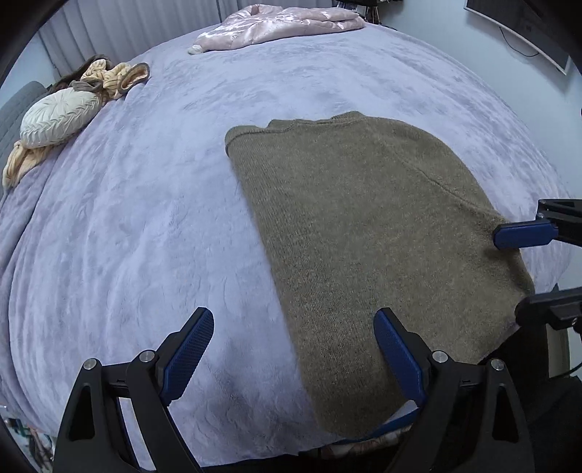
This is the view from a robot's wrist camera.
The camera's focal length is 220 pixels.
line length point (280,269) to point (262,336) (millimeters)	56
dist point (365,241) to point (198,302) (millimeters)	136
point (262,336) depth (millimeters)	156
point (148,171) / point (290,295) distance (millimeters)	267
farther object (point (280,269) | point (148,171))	point (148,171)
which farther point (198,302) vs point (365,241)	point (198,302)
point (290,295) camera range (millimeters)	133
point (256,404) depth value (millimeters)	135
